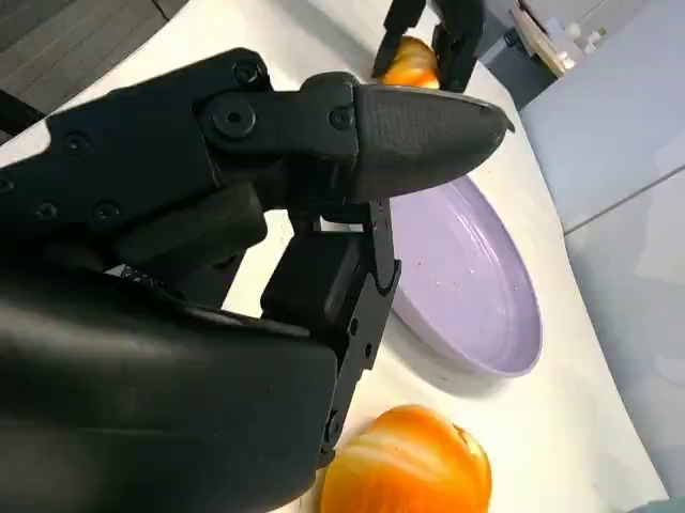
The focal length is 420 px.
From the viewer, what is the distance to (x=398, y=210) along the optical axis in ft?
0.948

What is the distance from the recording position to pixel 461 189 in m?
0.356
